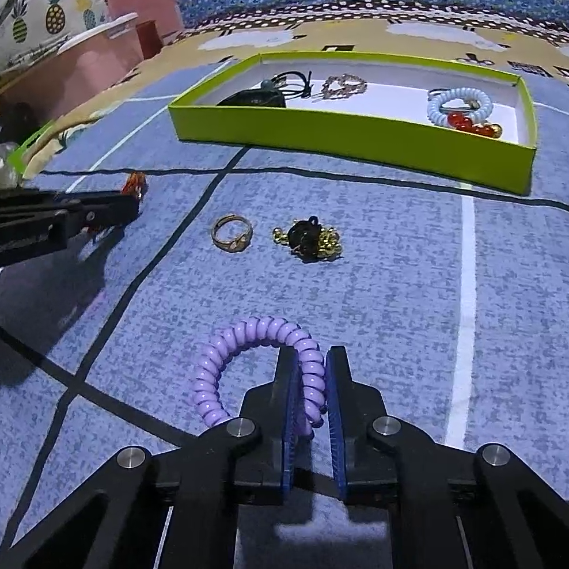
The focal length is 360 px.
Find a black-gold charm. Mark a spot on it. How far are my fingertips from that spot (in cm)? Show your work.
Where the fingertips would meet: pixel (311, 366), depth ≈ 12.9 cm
Black-gold charm: pixel (315, 242), depth ≈ 16.4 cm
Ahead = object depth - fingertip depth = 16.4 - 12.9 = 3.5 cm
Right of the fingertips ≈ 0.2 cm
Down from the fingertips ≈ -4.9 cm
Straight-line distance = √(ahead² + right² + down²) = √(3.5² + 0.2² + (-4.9)²) = 6.0 cm
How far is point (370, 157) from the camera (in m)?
0.22
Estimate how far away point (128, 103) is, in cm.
39.8
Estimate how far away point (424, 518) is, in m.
0.05
